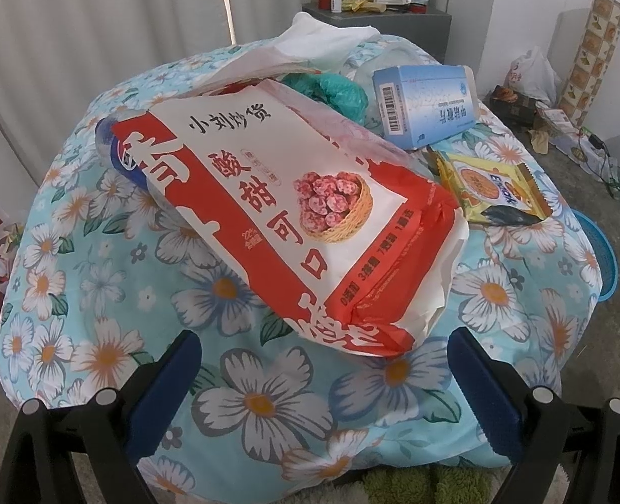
What's the distance from my viewpoint to the surface at column 506, row 66? Report lengths in cm.
=> about 104.8 cm
I'm wondering how far the surface at column 283, row 231 is from the surface at column 417, row 240. Report lengths in cm.
=> about 8.8 cm
How far away does the surface at column 283, row 231 sit from the point where this was shot? Report lengths in cm.
=> about 17.4 cm
The surface at column 397, row 407 or the surface at column 417, row 240: which one is nearer the camera?
=> the surface at column 397, row 407
camera to the surface at column 328, row 64 distance pls
Report lengths in cm.
=> about 25.7 cm
